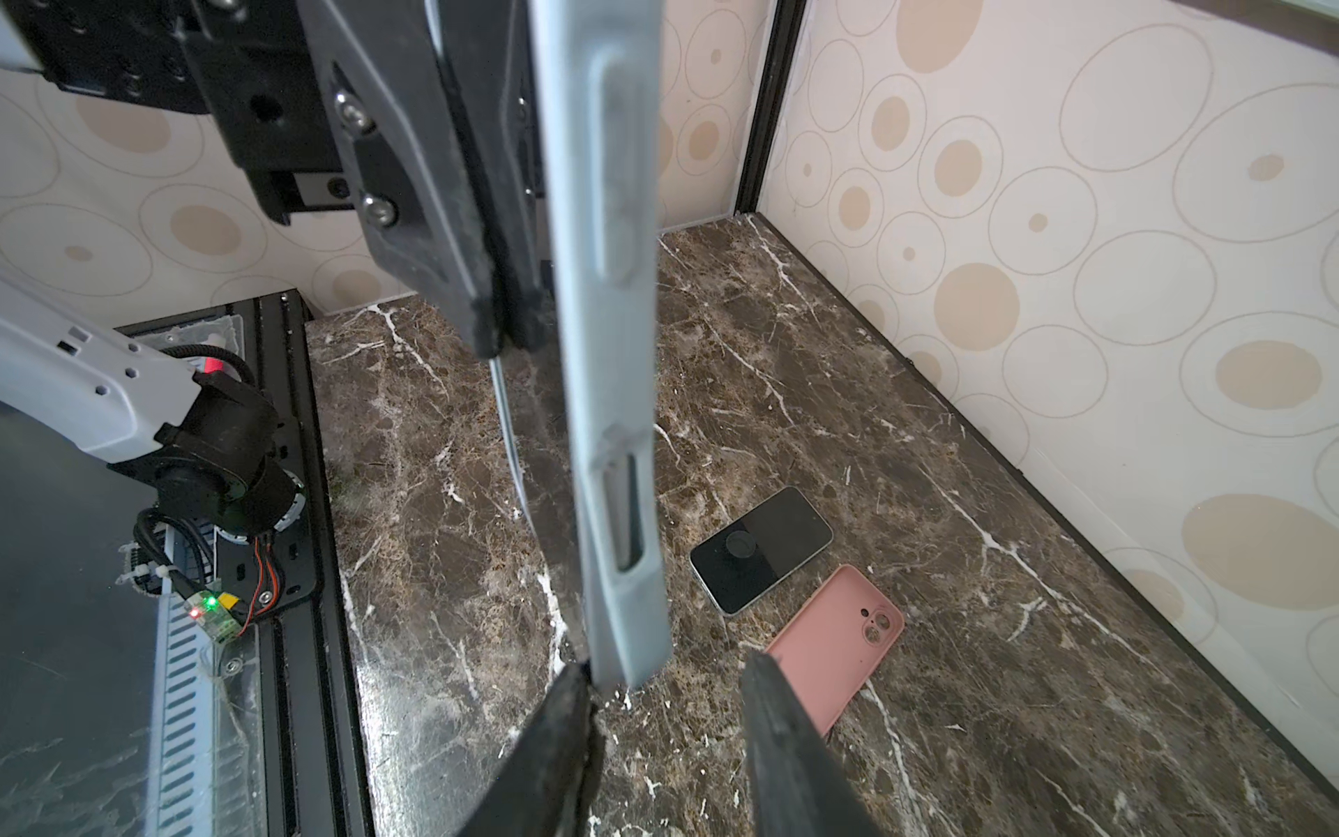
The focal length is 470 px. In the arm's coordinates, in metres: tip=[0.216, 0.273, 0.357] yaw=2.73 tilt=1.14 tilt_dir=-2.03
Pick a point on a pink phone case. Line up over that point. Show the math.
Pink phone case: pixel (835, 646)
Spot straight below the gripper: (663, 681)
Gap right in the image ≈ 0.193 m
Gap up in the image ≈ 0.091 m
Image right, in the arm's axes = (cos(yaw), sin(yaw)) = (cos(2.73), sin(2.73)) = (-0.916, 0.400)
Image up, in the arm's axes = (-sin(yaw), cos(yaw)) = (-0.400, -0.916)
Move = gap right × image right + gap up × image up = 0.193 × (-0.916, 0.400) + 0.091 × (-0.400, -0.916) = (-0.213, -0.006) m
New position = tip + move = (0.216, 0.273) + (-0.213, -0.006) = (0.003, 0.267) m
Distance to move = √((-0.213)² + (-0.006)²) = 0.213 m
Lined up before moving (within 0.02 m)? 0.213 ≥ 0.02, so no
